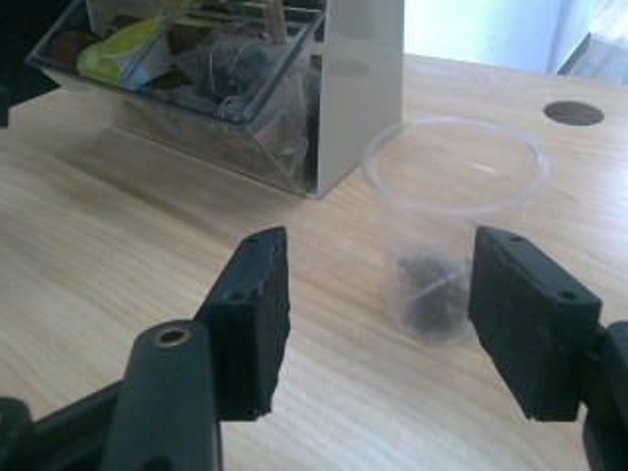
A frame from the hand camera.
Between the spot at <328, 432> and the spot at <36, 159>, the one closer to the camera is the spot at <328, 432>.
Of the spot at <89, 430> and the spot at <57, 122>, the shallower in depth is the spot at <89, 430>.
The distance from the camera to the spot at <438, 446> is 17.3cm.
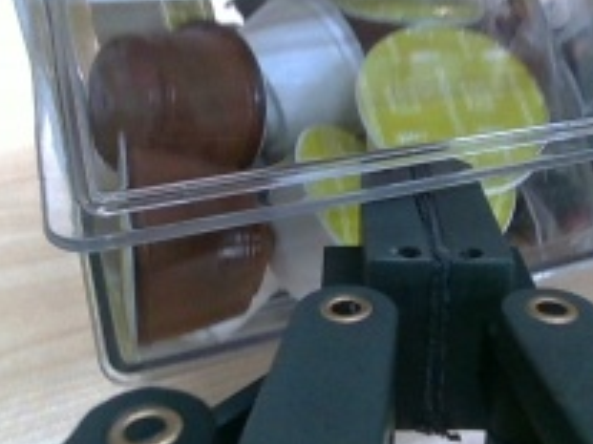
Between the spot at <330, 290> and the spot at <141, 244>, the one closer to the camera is the spot at <330, 290>.
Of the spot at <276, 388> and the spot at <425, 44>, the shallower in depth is the spot at <276, 388>.
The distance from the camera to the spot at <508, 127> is 16.0cm.
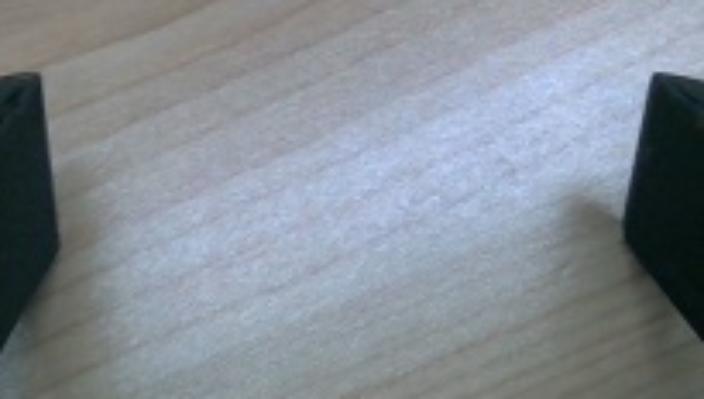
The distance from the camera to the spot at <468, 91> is 11.3cm.
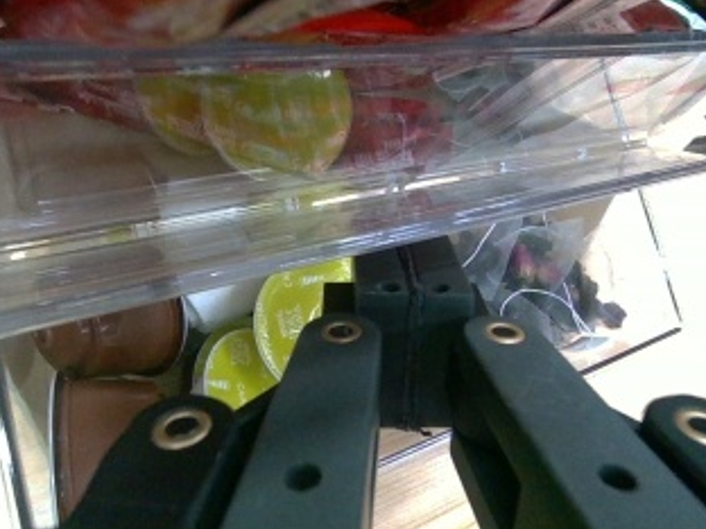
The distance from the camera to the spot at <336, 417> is 6.0cm.
